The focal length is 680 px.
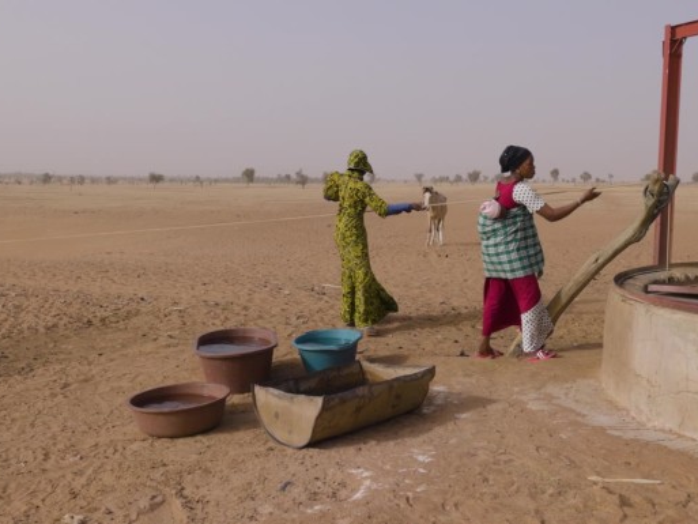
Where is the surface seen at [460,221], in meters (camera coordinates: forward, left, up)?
(23.41, -3.85, 1.41)

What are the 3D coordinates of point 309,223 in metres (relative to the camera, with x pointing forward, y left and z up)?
(23.54, 1.36, 1.32)

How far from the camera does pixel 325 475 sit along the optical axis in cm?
360

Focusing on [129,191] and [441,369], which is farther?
[129,191]

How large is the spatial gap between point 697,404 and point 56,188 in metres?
53.2

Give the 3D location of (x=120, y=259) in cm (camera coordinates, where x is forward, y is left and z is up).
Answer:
(1434, 479, 6)

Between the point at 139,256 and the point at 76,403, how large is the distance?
10060mm

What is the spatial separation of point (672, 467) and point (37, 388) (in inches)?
187

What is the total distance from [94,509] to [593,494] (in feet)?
8.16

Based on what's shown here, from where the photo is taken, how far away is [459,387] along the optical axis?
500 cm

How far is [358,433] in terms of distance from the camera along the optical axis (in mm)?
4164

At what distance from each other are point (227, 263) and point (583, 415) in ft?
33.5

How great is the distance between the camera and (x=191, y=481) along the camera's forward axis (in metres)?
3.71

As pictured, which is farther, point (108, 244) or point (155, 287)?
point (108, 244)

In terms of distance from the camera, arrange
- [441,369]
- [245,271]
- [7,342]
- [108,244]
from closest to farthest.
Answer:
[441,369], [7,342], [245,271], [108,244]

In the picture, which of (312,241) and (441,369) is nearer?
(441,369)

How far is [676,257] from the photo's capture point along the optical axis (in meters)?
13.9

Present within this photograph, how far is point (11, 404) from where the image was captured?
5268 mm

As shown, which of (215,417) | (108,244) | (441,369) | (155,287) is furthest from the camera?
(108,244)

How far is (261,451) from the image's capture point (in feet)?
13.2

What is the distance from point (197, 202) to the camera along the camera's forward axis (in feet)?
115

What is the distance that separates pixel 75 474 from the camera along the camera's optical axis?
3942mm

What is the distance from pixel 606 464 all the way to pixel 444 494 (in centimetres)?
93
